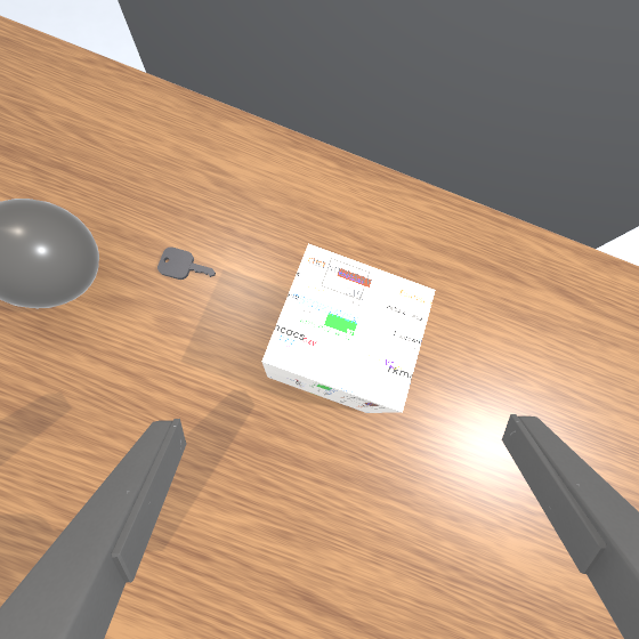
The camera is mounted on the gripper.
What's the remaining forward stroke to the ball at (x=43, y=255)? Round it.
About 11 cm.

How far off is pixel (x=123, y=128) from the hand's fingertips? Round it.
About 31 cm.

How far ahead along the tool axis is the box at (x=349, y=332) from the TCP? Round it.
About 7 cm.

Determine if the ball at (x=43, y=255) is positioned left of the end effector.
Yes.

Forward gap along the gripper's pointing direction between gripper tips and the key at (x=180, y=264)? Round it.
About 17 cm.

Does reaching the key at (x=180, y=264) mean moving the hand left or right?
Left.

